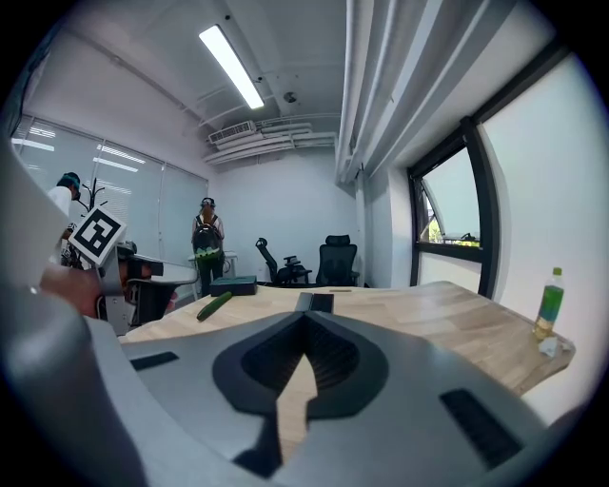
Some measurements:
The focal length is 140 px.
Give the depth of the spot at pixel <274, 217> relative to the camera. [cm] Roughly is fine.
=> 268
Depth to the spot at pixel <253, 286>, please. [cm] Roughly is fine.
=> 70
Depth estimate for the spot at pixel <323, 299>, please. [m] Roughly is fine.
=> 0.44
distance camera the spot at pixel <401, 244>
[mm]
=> 1366
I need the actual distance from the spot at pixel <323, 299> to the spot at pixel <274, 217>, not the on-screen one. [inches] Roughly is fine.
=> 95
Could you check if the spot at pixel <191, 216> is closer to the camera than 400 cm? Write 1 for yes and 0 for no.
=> 1
